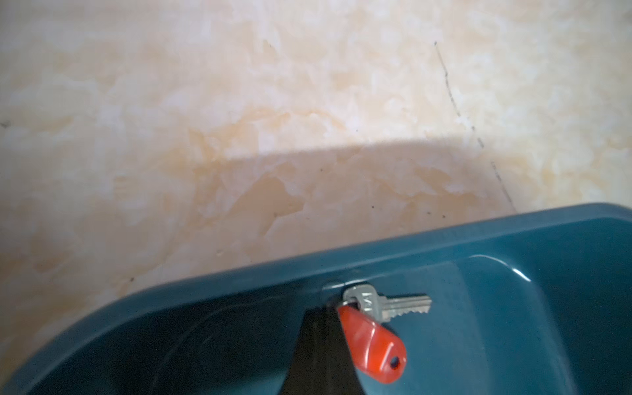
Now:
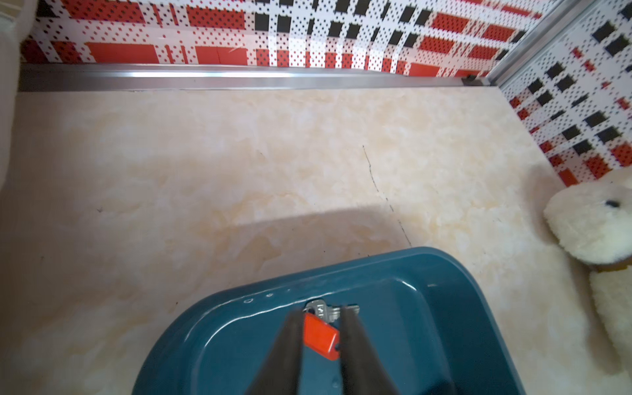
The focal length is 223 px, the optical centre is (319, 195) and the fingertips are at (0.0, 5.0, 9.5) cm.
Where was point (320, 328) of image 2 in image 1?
[367, 331]
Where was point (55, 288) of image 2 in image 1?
out of view
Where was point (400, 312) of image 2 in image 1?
[496, 309]
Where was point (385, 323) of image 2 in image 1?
[472, 324]
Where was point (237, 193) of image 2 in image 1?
[231, 107]
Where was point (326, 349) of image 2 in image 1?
[376, 366]
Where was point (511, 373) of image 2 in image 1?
out of view
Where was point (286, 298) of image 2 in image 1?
[309, 281]
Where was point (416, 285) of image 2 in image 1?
[526, 268]
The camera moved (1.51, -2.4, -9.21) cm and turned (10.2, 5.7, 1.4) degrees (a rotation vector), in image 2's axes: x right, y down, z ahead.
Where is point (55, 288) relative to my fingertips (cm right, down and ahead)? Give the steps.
Match in image 1: out of view, so can't triangulate
Depth by eye ≈ 17.0 cm
Right of the camera ≈ -20.3 cm
Down from the camera ≈ 6.7 cm
From the fingertips = (right, down, depth) - fingertips = (-20.3, 6.7, 17.0) - (0.0, 5.0, 9.5) = (-20.3, 1.7, 7.5) cm
If I closed now, would that point be between the fingertips? no
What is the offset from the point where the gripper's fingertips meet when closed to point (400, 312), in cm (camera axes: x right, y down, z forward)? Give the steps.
Match in image 1: (496, 309)
Lens distortion: small
Without the rotation = (496, 309) rotated by (-10.2, -5.7, -1.4) degrees = (482, 349)
Parallax in x = 482 - 400 = 82 px
Pixels from centre = 482 - 319 = 163 px
Depth = (focal length · move right - pixels from centre · move ahead) / parallax = (223 · 1.51 - 163 · (-9.21)) / 82 = (336.73 - (-1501.23)) / 82 = 1837.96 / 82 = 22.4 cm
Right of the camera ≈ 8.2 cm
Down from the camera ≈ 11.1 cm
From the fingertips = (right, down, depth) - fingertips = (8.2, 11.1, 22.4) - (0.0, 5.0, 9.5) = (8.2, 6.1, 12.9) cm
If I closed now, would that point be between the fingertips? no
